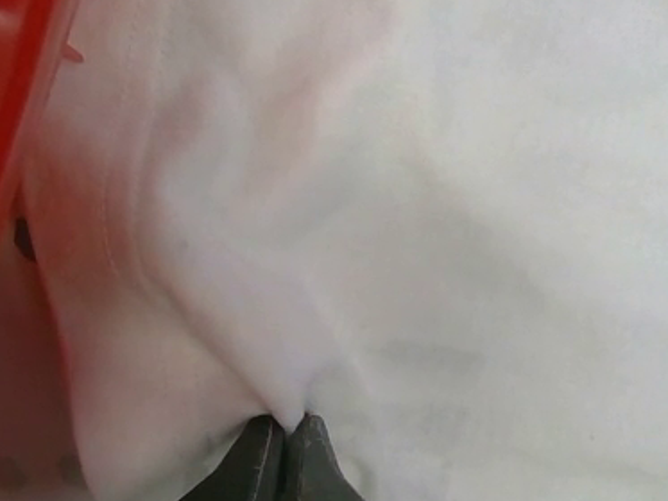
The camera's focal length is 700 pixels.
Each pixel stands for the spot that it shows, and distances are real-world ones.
how far the spot at pixel (530,144) from the spot at pixel (593,408)
Answer: I'd say 70 millimeters.
I need to know: is the spot at pixel (656,194) over 74 millimeters from the camera? Reply YES or NO.
Answer: YES
Is distance camera to the spot at pixel (566,364) smaller than 400 millimeters? Reply YES or NO.
Answer: YES
What's the range from the camera to the spot at pixel (530,144)?
Answer: Maybe 163 millimeters.
